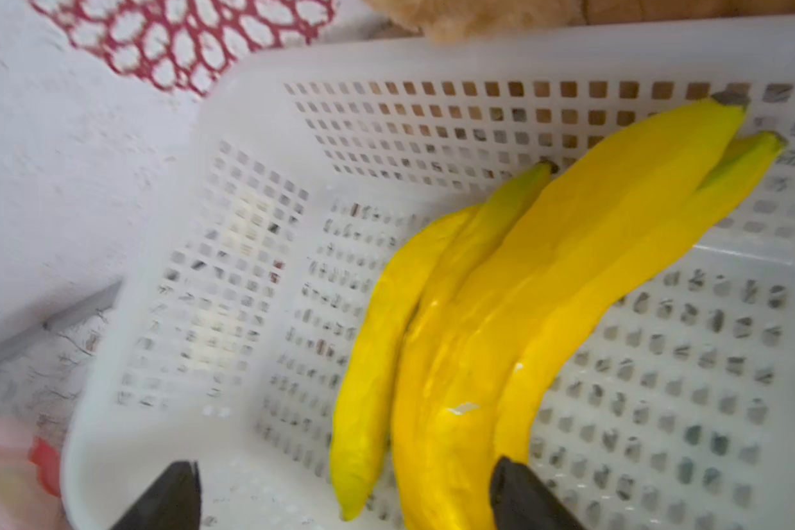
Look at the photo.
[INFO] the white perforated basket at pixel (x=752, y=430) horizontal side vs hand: Right
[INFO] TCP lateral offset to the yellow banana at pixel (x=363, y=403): Right 0.3 inches
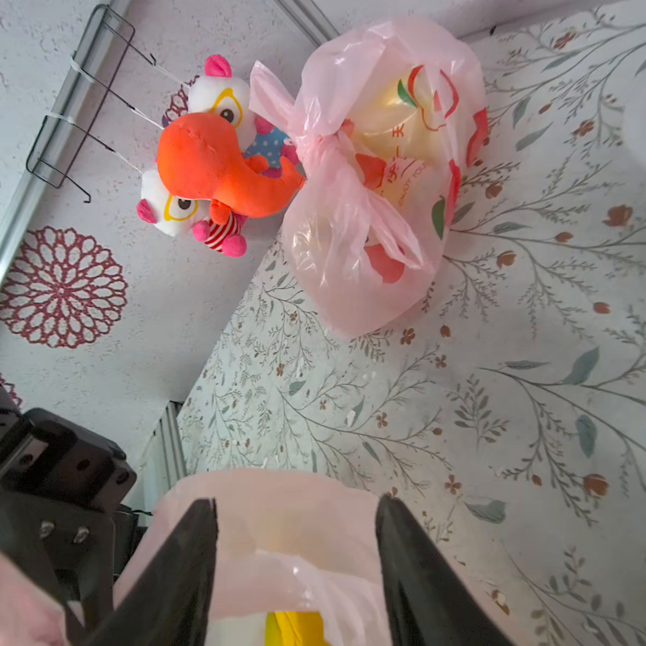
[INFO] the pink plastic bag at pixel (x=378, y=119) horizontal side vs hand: Right
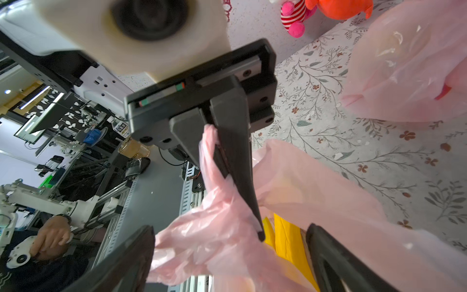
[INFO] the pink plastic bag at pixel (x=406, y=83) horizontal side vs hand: Right
